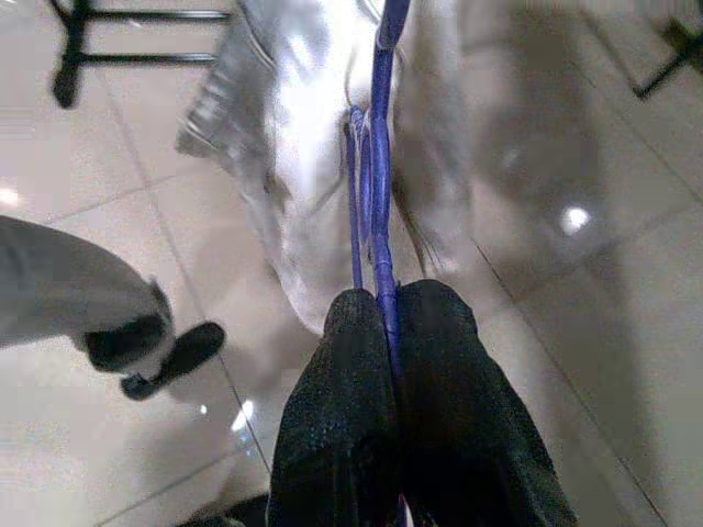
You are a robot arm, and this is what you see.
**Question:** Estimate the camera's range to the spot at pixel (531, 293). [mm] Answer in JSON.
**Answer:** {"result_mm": 930}

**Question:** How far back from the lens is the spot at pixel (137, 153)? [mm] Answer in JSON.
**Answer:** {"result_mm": 965}

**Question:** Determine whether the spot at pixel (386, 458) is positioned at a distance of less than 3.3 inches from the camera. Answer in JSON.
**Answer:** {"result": true}

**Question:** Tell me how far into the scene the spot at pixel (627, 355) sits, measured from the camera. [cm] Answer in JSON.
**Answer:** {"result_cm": 90.3}

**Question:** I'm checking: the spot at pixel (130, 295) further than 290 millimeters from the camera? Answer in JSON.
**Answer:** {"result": true}

